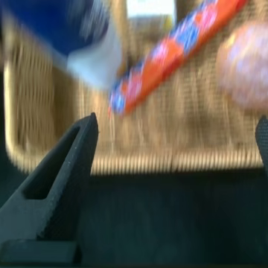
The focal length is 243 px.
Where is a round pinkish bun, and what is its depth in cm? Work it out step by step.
Position in the image: (262, 64)
Endpoints: (260, 20), (260, 110)
Size in the image = 110 - 20 = 90 px
Real size ≈ 7.2 cm
Distance from the camera = focal length · real size / size in the image = 243 · 7.2 / 90 = 19.4 cm
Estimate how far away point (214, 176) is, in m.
0.24
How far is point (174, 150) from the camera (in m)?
0.24
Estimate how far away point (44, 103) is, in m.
0.23
